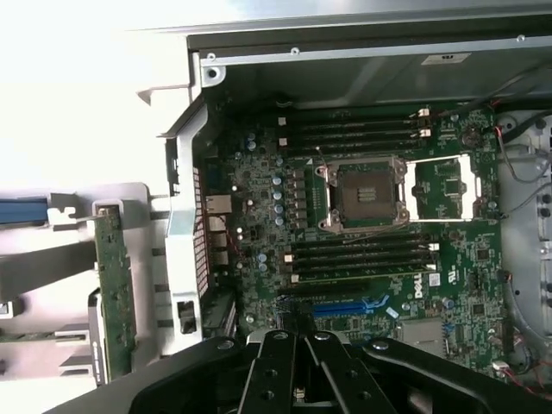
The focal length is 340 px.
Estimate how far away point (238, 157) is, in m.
0.350
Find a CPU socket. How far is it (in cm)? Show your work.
Pixel: (365, 189)
Edges: (325, 197), (403, 192)
Size in the image = √((403 − 325)² + (197 − 192)²) = 78 px
Actual size ≈ 8.1 cm
Distance = focal length × actual size ÷ size in the image = 340 × 8.1 ÷ 78 = 35.3 cm
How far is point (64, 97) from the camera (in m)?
0.364
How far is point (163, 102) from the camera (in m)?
0.203
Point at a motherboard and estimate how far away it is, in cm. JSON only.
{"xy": [357, 213], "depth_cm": 35.2}
